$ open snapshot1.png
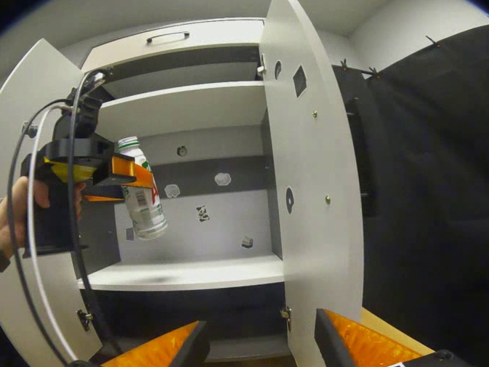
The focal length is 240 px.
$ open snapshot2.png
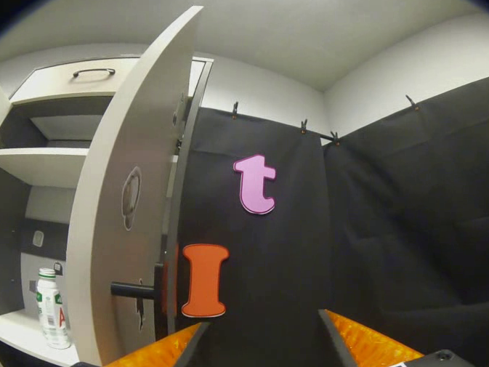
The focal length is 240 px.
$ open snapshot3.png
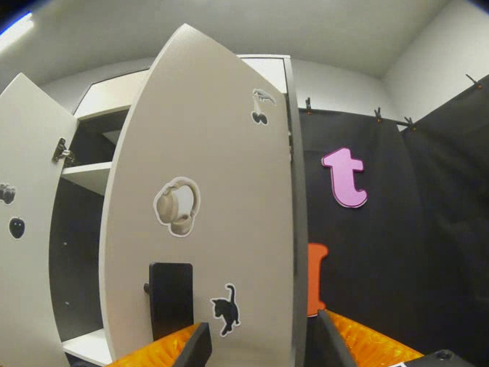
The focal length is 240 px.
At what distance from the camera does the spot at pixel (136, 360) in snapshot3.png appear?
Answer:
around 0.072 meters
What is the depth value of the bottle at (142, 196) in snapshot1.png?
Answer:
around 0.358 meters
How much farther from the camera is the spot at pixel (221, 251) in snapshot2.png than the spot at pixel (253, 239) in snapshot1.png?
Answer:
0.110 meters
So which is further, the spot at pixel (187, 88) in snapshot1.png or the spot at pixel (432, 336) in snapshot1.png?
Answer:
the spot at pixel (432, 336) in snapshot1.png
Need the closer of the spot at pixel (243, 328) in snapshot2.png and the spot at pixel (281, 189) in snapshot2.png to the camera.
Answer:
the spot at pixel (243, 328) in snapshot2.png
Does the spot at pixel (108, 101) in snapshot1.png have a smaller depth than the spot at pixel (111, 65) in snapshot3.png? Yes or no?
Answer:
yes
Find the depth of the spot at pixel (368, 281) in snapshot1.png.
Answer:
around 0.875 meters
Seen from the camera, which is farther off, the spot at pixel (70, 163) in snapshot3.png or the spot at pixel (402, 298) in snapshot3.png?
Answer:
the spot at pixel (402, 298) in snapshot3.png
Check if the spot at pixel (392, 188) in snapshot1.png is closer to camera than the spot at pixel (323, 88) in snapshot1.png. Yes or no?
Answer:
no
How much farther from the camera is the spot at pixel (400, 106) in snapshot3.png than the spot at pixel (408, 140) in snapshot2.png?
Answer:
0.866 meters
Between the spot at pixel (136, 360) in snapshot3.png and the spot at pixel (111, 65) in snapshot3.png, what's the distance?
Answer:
around 2.292 meters
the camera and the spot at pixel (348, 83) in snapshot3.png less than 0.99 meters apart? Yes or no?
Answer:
no
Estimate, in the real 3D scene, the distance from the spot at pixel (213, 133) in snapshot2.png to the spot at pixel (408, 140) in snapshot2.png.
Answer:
around 0.829 meters
